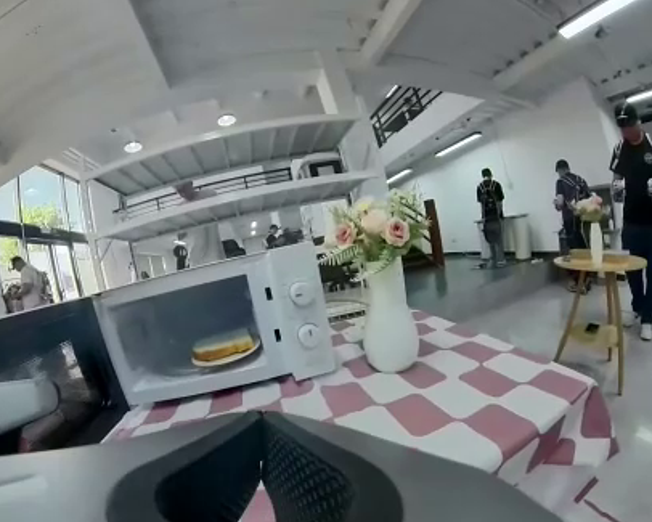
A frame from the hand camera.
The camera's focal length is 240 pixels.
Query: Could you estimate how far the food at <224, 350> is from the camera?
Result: I'd estimate 42.3 centimeters.
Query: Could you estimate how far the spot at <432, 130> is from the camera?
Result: I'd estimate 389.5 centimeters.
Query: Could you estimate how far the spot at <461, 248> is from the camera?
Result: I'd estimate 484.5 centimeters.
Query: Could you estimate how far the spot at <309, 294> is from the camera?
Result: I'd estimate 39.2 centimeters.
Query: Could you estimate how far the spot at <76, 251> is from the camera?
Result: I'd estimate 365.5 centimeters.
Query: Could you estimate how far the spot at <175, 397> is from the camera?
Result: I'd estimate 35.2 centimeters.
